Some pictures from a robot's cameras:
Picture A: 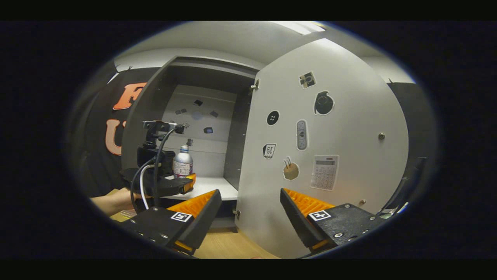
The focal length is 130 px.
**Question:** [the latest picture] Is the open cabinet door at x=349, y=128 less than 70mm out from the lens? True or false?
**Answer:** false

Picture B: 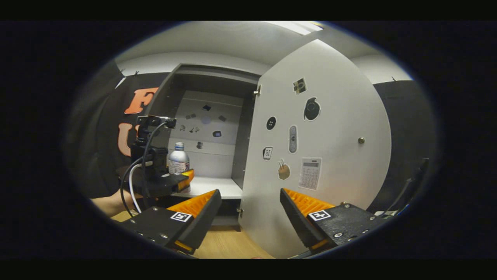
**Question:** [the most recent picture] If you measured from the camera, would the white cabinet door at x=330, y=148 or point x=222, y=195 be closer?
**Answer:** the white cabinet door at x=330, y=148

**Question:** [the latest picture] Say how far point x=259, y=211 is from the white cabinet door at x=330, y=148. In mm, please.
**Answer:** 270mm

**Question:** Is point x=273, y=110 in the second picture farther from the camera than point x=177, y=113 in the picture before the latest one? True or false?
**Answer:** false

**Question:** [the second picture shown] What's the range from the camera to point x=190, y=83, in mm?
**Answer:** 538mm

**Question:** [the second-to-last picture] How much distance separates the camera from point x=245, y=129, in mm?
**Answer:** 475mm

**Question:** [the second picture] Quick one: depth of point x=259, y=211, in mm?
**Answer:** 294mm

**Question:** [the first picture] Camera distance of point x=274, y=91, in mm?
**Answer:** 301mm

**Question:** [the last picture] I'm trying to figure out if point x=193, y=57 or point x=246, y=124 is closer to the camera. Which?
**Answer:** point x=246, y=124

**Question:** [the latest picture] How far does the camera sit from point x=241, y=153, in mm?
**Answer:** 581mm

